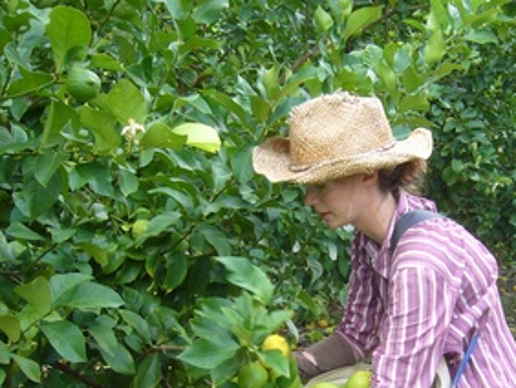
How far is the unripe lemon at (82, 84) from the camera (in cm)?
145.0
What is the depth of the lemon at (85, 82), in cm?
145.0
